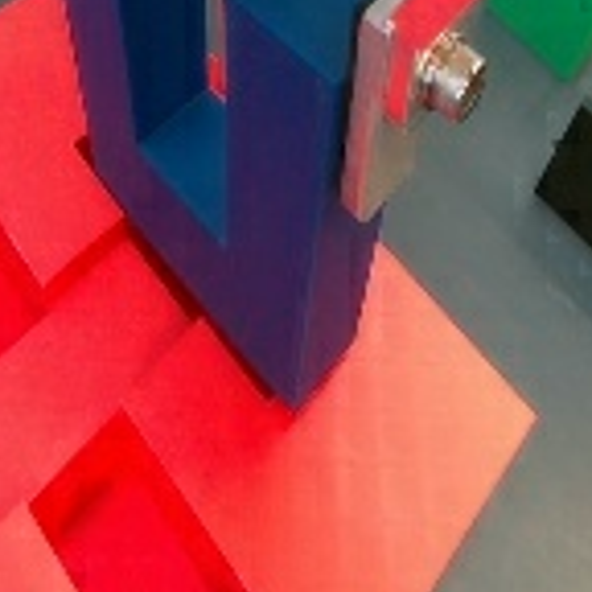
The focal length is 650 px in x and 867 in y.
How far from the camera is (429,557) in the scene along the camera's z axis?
0.635 feet

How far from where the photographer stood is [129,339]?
8.53 inches

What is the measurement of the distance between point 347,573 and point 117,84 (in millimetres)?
125

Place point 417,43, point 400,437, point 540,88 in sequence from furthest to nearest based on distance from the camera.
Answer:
1. point 540,88
2. point 400,437
3. point 417,43

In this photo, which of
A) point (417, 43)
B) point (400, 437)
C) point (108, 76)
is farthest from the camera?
point (400, 437)

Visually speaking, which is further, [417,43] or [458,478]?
[458,478]

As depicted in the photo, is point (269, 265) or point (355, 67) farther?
point (269, 265)

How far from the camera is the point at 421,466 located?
20.4 cm

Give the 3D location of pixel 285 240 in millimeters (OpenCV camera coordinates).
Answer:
(-3, -10, 155)

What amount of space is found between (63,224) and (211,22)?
0.162 meters

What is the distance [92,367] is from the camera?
8.31 inches

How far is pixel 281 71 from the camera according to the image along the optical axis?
127 millimetres

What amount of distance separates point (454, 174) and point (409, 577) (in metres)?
0.179

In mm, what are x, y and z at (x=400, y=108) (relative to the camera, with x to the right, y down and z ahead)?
(19, -25, 114)

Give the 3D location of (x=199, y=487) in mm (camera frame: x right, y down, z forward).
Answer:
(-29, 42, 192)

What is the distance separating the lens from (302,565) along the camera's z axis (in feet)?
0.615

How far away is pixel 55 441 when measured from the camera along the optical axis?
0.200m

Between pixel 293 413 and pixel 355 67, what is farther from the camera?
pixel 293 413

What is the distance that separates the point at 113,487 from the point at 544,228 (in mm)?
222

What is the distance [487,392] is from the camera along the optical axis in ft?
0.713

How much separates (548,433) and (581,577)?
4.4 centimetres

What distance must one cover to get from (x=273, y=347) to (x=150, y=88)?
6.8cm

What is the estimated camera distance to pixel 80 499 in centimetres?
22.0
